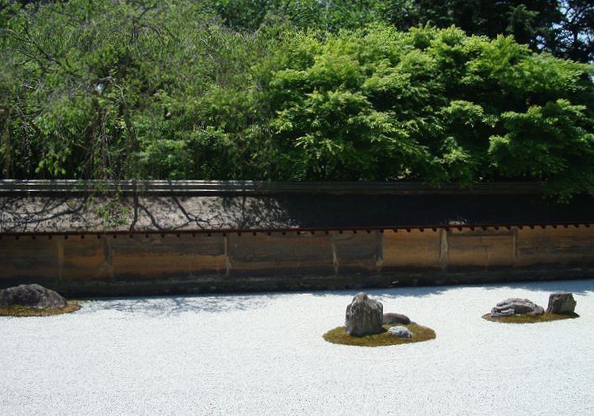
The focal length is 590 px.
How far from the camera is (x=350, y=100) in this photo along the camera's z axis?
50.4ft

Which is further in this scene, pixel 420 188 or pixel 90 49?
pixel 420 188

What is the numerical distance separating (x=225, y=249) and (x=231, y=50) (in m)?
5.25

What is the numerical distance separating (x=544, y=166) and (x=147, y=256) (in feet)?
36.3

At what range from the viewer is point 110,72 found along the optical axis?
14.5 meters

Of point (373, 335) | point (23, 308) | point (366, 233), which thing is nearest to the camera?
point (373, 335)

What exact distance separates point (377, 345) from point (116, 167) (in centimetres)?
877

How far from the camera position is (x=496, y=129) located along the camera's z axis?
57.1 feet

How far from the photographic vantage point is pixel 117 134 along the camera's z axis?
16.4 m

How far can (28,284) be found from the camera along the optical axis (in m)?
13.8

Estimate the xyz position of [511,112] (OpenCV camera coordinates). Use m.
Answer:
(5.88, -2.60, 16.11)

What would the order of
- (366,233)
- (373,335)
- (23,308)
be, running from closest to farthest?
(373,335) → (23,308) → (366,233)

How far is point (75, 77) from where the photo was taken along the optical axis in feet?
43.7

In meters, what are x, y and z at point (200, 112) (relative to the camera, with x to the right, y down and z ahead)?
(-2.52, -2.48, 15.33)

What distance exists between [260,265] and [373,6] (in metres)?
19.3

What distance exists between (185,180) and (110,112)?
9.40 feet

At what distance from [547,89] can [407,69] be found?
3.96 m

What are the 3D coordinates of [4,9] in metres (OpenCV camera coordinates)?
(-6.93, -4.69, 13.94)

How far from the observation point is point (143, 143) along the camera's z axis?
580 inches

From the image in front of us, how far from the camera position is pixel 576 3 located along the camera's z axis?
29.2 m

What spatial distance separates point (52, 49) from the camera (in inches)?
554

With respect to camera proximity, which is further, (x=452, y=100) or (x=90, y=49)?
(x=452, y=100)

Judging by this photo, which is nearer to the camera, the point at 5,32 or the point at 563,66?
the point at 5,32
